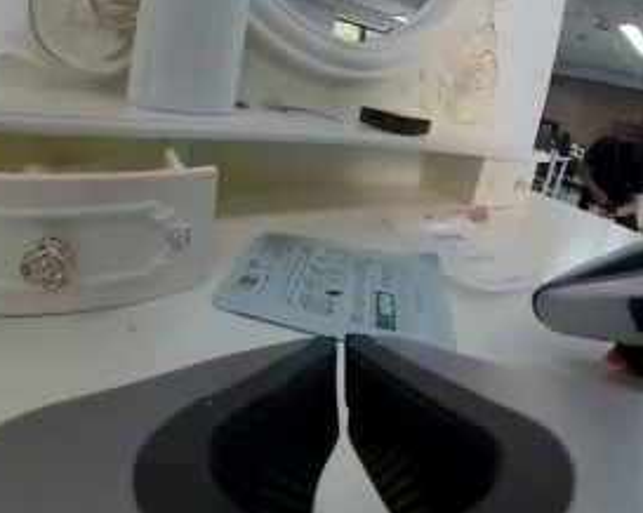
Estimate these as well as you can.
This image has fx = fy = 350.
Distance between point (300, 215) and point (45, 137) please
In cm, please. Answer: 22.6 centimeters
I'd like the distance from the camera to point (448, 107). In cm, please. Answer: 50.3 centimeters
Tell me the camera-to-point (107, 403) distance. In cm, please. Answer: 7.8 centimeters
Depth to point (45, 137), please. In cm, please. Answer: 18.5 centimeters
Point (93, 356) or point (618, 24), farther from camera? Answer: point (618, 24)
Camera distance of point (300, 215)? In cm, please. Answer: 34.8 centimeters
